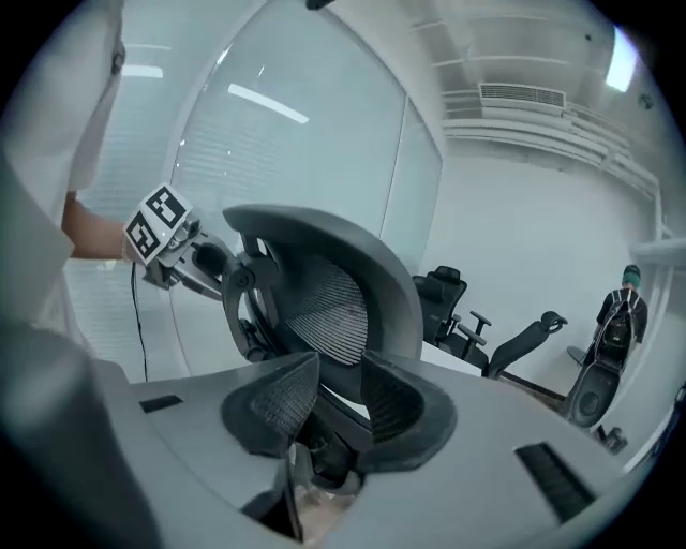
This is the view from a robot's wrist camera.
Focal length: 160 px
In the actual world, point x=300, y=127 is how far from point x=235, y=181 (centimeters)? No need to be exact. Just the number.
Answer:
36
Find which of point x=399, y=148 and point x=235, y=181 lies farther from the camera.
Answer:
point x=399, y=148
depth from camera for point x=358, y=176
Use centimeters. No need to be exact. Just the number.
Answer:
83
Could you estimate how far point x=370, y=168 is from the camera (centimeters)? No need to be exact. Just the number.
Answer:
87
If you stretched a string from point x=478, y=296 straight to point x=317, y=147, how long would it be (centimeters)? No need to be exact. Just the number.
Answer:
217
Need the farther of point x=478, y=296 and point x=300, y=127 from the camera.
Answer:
point x=478, y=296
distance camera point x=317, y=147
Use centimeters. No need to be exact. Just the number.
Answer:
62
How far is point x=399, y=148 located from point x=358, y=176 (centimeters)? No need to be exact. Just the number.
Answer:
52
